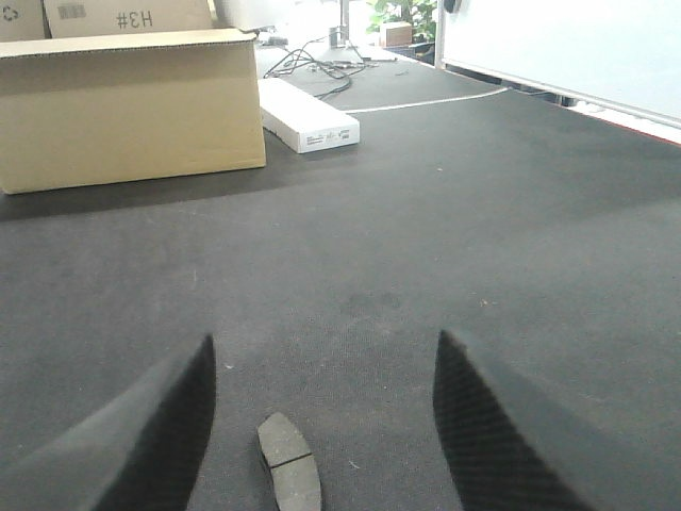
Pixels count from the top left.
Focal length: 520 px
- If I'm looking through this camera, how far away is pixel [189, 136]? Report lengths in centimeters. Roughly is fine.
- 92 centimeters
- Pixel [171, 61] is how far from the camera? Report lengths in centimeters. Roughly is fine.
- 85 centimeters
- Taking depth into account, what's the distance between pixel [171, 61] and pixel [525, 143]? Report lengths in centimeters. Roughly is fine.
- 68 centimeters
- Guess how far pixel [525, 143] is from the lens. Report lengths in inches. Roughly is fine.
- 41 inches
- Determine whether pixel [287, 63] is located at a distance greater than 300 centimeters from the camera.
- no
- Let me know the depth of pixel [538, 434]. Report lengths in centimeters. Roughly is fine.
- 8 centimeters
